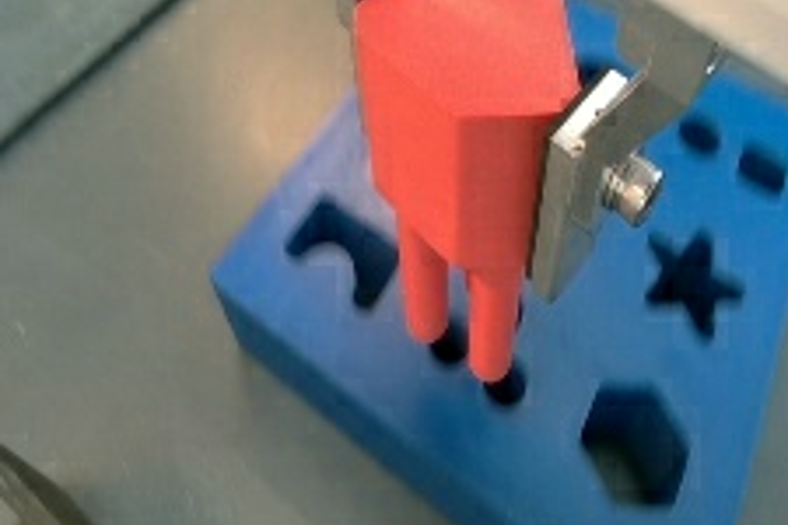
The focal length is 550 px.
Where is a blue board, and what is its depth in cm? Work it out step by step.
Location: (611, 470)
Endpoints: (427, 496), (757, 93)
Size in the image = √((757 − 427)² + (496 − 93)²) = 521 px
Real size ≈ 24.0 cm
Distance from the camera = focal length × real size ÷ size in the image = 550 × 24.0 ÷ 521 = 25.3 cm
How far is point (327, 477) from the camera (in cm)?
26.0
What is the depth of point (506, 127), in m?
0.110
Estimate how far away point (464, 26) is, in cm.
12.0
